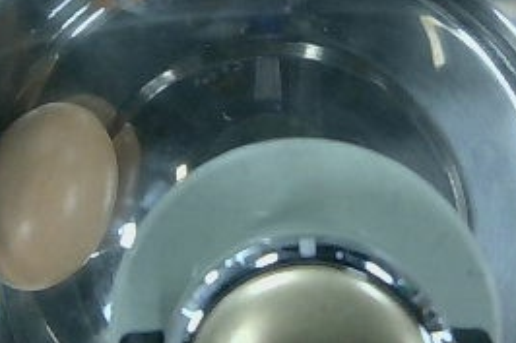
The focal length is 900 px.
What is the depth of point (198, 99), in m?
0.279
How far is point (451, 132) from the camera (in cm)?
27.1
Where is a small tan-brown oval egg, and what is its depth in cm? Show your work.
Pixel: (47, 183)
Endpoints: (19, 288), (71, 105)
Size in the image = sqrt((71 - 19)^2 + (288 - 105)^2) = 190 px
Actual size: about 5.6 cm
Distance = focal length * actual size / size in the image = 900 * 5.6 / 190 = 26.5 cm
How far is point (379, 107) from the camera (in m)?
0.276
